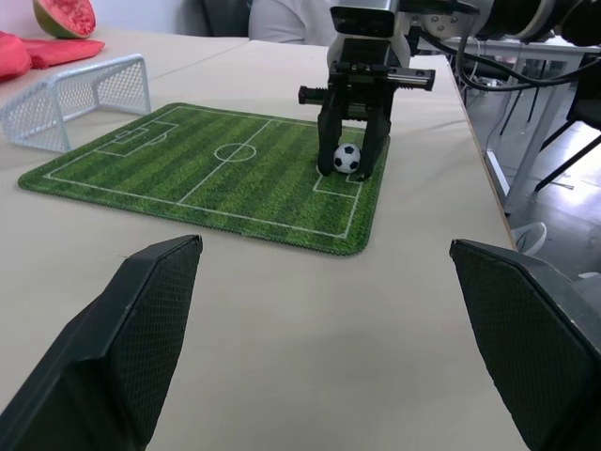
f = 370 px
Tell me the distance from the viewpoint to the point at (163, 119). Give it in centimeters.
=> ~34.8 cm
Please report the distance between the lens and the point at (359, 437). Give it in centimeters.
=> ~11.2 cm
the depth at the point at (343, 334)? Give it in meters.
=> ~0.147 m
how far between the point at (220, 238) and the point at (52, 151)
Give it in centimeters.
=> ~18.3 cm
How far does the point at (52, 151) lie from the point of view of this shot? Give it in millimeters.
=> ~284 mm
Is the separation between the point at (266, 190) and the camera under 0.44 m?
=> yes
